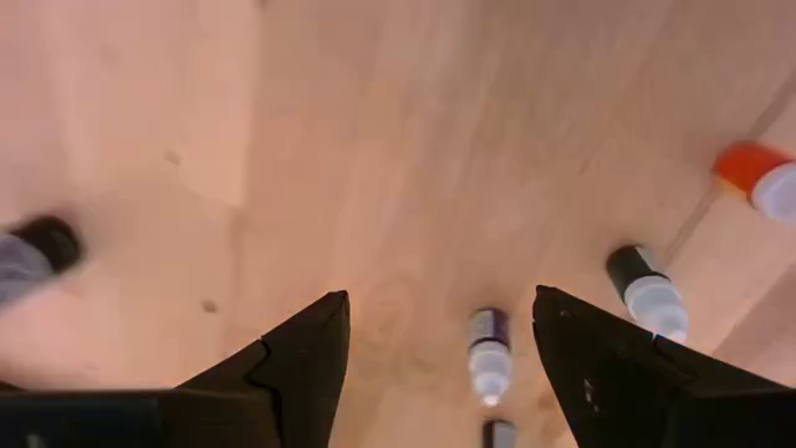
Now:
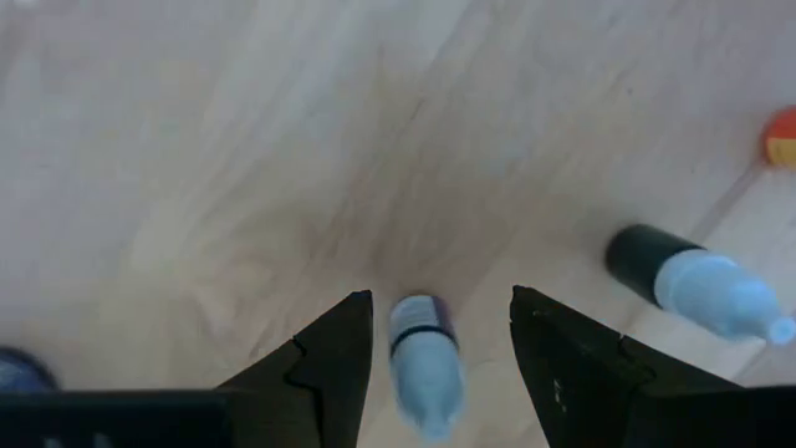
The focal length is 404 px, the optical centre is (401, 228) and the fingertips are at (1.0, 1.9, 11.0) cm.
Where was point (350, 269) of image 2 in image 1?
[438, 304]
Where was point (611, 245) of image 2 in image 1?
[610, 258]
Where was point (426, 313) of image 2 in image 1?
[486, 326]
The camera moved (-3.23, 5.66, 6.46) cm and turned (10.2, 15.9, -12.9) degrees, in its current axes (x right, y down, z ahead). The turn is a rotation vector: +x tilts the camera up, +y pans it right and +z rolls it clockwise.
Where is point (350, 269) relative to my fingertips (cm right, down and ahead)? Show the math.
Same point in image 1: (438, 304)
Lens distortion: small
Without the rotation = (438, 304) rotated by (-10.2, -15.9, 12.9) degrees = (296, 378)
Shift in y = 378 − 269 = 109 px
Pixels from centre = 378 − 228 = 150 px
Depth = (focal length × move down − pixels from centre × move ahead) ÷ shift = (404 × 5.66 − 150 × 6.46) ÷ 109 = (2286.64 − 969) ÷ 109 = 1317.64 ÷ 109 = 12.1 cm
Right of the camera = (x − centre x) × depth ÷ focal length = (350 − 401) × 12.1 ÷ 404 = -1.5 cm
Down from the camera = (y − centre y) × depth ÷ focal length = (269 − 228) × 12.1 ÷ 404 = 1.2 cm
From the fingertips = (right, down, depth) − fingertips = (-1.5, 1.2, 12.1) − (1.0, 1.9, 11.0) = (-2.5, -0.7, 1.1) cm
Between the fingers? maybe
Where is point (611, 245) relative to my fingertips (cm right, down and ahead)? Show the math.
Same point in image 1: (610, 258)
Lens distortion: small
Without the rotation = (610, 258) rotated by (-10.2, -15.9, 12.9) degrees = (470, 357)
Shift in x = 470 − 611 = -141 px
Pixels from centre = 470 − 401 = 69 px
Depth = (focal length × move right − pixels from centre × move ahead) ÷ shift = (404 × (-3.23) − 69 × 6.46) ÷ (-141) = (-1304.92 − 445.74) ÷ (-141) = -1750.66 ÷ (-141) = 12.4 cm
Right of the camera = (x − centre x) × depth ÷ focal length = (611 − 401) × 12.4 ÷ 404 = 6.4 cm
Down from the camera = (y − centre y) × depth ÷ focal length = (245 − 228) × 12.4 ÷ 404 = 0.5 cm
From the fingertips = (right, down, depth) − fingertips = (6.4, 0.5, 12.4) − (1.0, 1.9, 11.0) = (5.4, -1.4, 1.4) cm
Between the fingers? no
